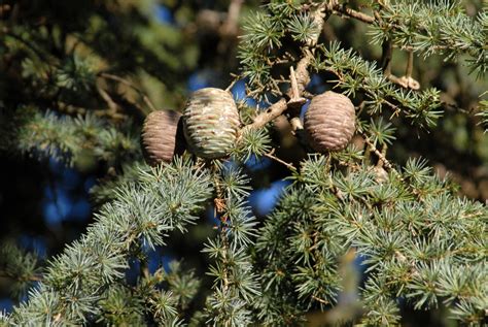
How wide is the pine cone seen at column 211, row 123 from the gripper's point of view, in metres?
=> 0.06 meters
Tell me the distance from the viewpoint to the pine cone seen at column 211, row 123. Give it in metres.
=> 1.29 meters
